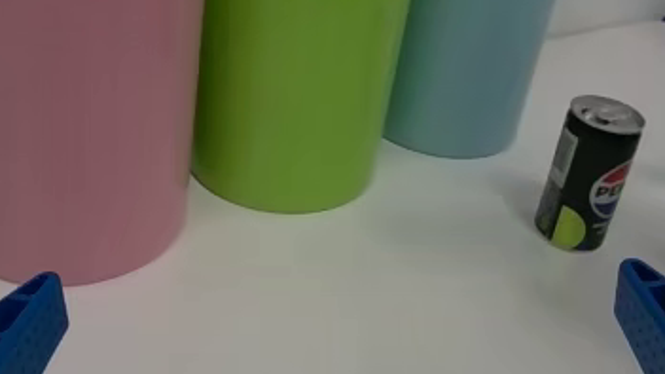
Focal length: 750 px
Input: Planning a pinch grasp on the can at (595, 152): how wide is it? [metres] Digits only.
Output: 0.047
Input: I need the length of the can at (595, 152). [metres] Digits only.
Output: 0.110
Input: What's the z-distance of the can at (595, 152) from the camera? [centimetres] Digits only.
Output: 49.0
